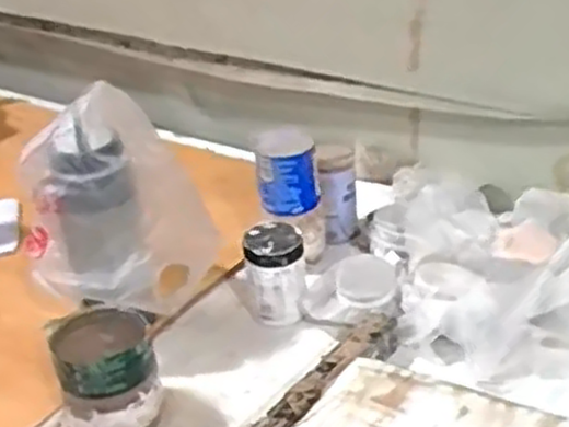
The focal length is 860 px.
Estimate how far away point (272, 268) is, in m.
1.000
